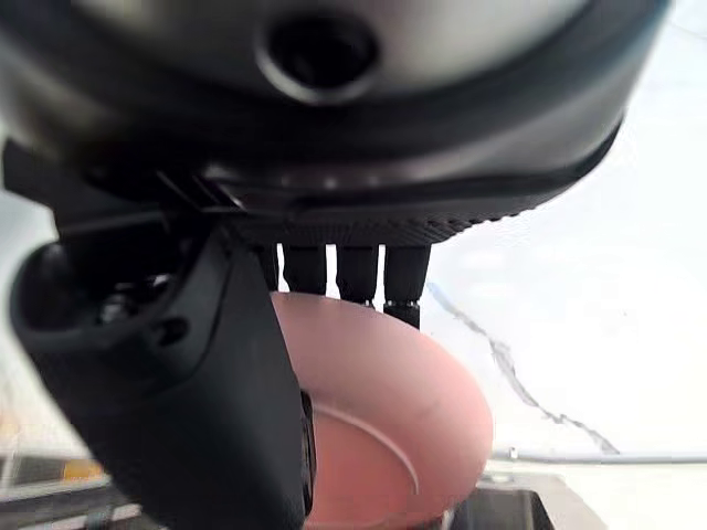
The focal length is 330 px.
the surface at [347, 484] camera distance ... 5.1 in.
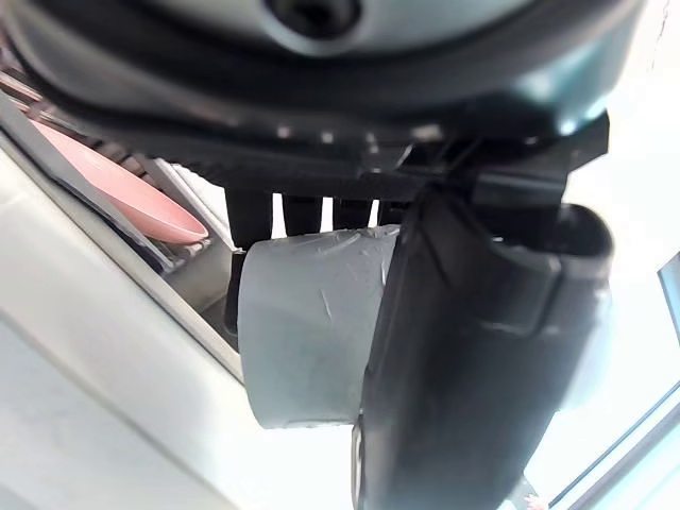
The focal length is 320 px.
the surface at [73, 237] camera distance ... 4.8 in.
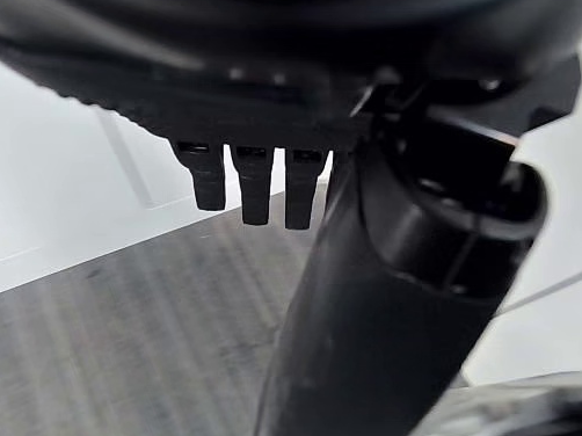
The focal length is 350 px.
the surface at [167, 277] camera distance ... 26.7 in.
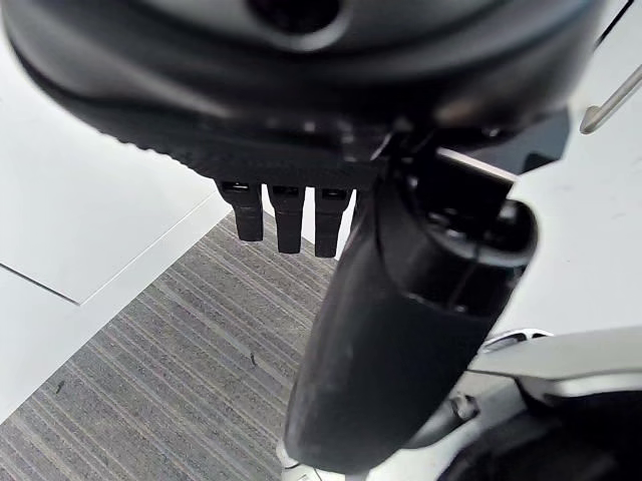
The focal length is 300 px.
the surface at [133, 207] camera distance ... 20.0 in.
